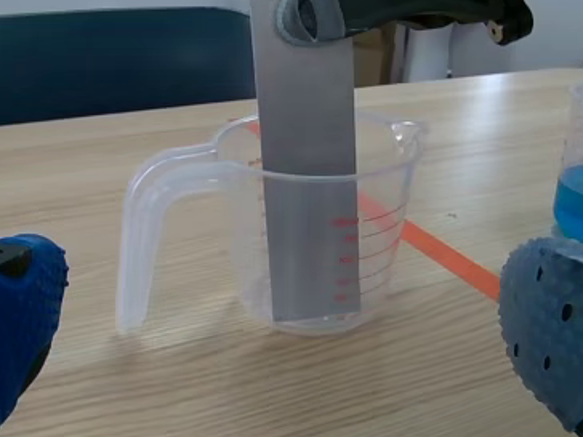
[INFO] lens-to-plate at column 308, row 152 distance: 0.280 meters.
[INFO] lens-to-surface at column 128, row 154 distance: 0.522 meters.
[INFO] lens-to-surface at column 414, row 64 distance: 2.310 meters.
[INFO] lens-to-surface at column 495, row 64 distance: 2.413 meters.
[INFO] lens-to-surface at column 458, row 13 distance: 0.264 meters.
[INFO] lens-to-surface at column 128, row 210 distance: 0.269 meters.
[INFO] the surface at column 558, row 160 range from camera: 0.557 meters.
